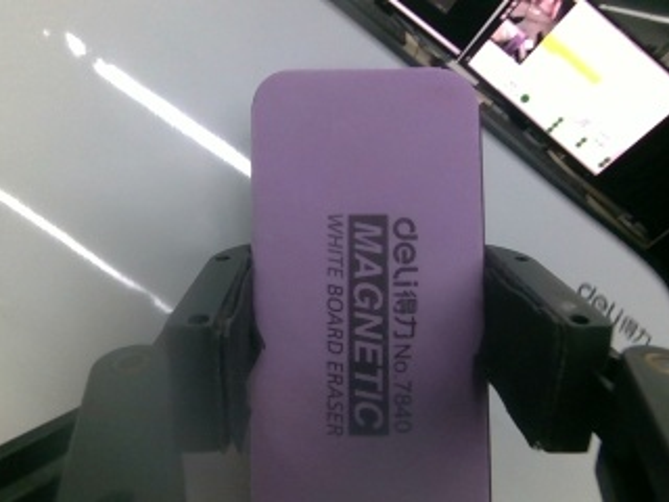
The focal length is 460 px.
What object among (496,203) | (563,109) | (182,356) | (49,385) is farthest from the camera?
(563,109)

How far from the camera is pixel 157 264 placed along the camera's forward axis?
4.47 inches

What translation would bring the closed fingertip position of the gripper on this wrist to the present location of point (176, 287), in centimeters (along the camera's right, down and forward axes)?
(-4.6, 0.1, 0.1)

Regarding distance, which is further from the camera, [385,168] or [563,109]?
[563,109]

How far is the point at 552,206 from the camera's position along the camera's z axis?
5.21 inches

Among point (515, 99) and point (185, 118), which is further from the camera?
point (515, 99)

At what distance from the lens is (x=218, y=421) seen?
0.07m

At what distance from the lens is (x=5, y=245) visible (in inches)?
4.24

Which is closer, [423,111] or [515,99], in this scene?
[423,111]

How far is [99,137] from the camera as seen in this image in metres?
0.11

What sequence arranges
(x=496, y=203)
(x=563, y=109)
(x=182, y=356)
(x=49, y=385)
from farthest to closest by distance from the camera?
1. (x=563, y=109)
2. (x=496, y=203)
3. (x=49, y=385)
4. (x=182, y=356)

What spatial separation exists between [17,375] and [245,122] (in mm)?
84

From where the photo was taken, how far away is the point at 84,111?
11.2 centimetres

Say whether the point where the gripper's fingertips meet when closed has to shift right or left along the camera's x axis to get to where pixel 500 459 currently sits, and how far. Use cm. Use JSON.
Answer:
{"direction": "right", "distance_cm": 3.7}

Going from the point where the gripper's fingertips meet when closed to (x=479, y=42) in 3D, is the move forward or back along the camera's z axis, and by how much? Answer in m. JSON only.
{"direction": "forward", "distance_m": 1.300}

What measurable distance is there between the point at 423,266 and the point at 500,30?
1548 mm

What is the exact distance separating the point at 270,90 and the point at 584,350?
68 mm

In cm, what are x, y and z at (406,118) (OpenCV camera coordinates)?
(1.3, -2.5, 8.5)

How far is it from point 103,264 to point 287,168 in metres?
0.06

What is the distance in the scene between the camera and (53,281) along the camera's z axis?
0.358 feet

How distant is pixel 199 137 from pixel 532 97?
1523mm

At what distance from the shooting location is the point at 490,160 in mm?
130

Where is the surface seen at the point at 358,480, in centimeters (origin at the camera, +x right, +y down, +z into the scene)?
(0.5, 4.3, 8.5)

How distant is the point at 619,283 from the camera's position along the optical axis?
0.444ft

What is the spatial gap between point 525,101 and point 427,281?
1.54 meters

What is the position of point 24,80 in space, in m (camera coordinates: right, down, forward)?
(-0.077, -0.042, 0.110)

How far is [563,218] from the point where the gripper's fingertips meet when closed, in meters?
0.07
